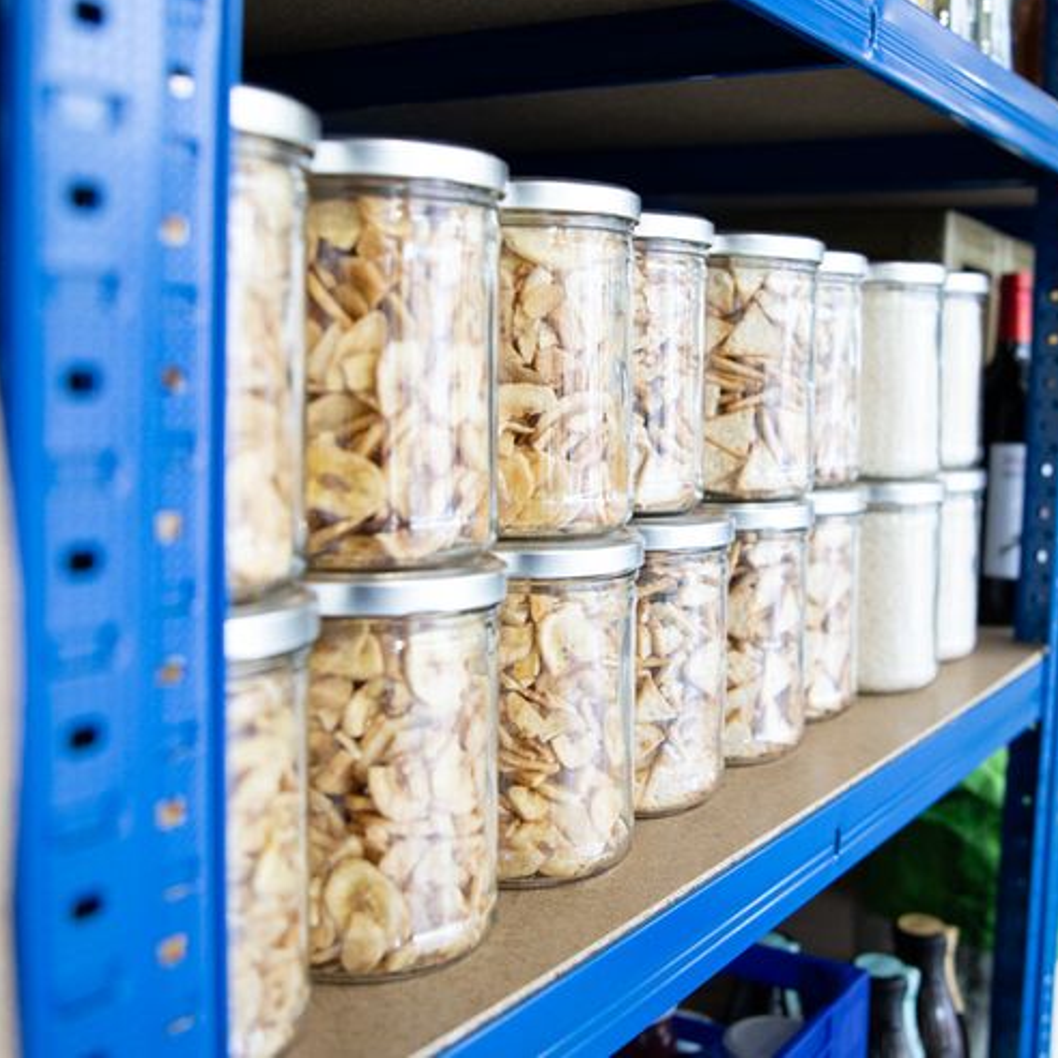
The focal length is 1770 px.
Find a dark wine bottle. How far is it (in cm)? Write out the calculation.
Location: (1007, 452)
Endpoints: (994, 624), (1016, 272)
Apparent size = √((1016 - 994)² + (624 - 272)²) = 353 px
Physical size ≈ 27.8 cm
Distance = focal length × physical size / apparent size = 1770 × 27.8 / 353 = 139.4 cm
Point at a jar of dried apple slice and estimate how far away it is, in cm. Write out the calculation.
Location: (401, 355)
Endpoints: (392, 566), (405, 140)
Apparent size = √((405 - 392)² + (566 - 140)²) = 426 px
Physical size ≈ 16.4 cm
Distance = focal length × physical size / apparent size = 1770 × 16.4 / 426 = 68.1 cm
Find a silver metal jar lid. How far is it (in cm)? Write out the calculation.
Location: (409, 590)
Endpoints: (315, 596), (506, 585)
Apparent size = √((506 - 315)² + (596 - 585)²) = 191 px
Physical size ≈ 7.3 cm
Distance = focal length × physical size / apparent size = 1770 × 7.3 / 191 = 67.6 cm
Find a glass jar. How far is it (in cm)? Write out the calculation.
Location: (265, 336)
Endpoints: (261, 594), (269, 95)
Apparent size = √((269 - 261)² + (594 - 95)²) = 499 px
Physical size ≈ 17.0 cm
Distance = focal length × physical size / apparent size = 1770 × 17.0 / 499 = 60.3 cm
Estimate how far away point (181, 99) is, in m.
0.51
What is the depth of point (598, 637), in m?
0.80
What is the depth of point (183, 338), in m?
0.52
